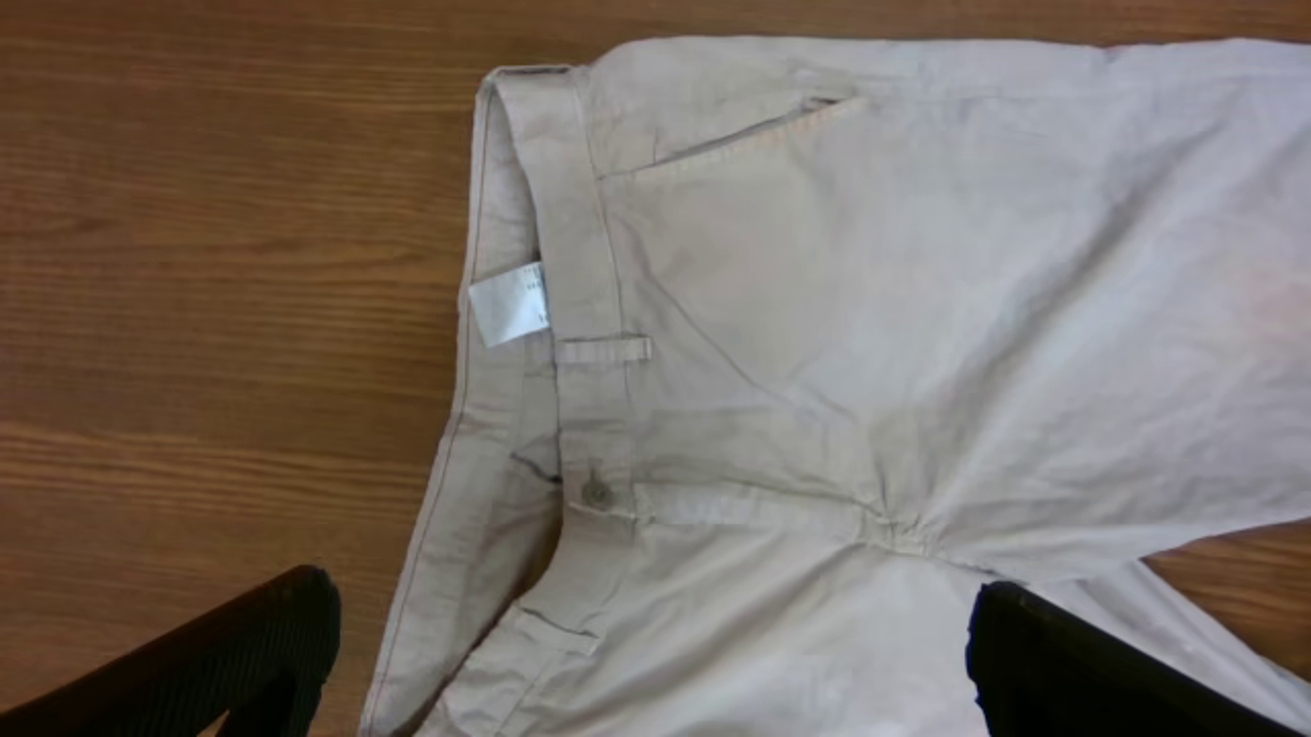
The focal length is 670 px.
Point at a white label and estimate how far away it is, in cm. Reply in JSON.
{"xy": [506, 297], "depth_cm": 38.5}
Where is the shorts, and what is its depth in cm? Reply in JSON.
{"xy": [912, 375], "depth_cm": 39.3}
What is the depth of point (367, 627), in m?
0.388
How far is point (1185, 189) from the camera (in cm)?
39.5
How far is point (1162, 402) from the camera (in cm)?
39.8
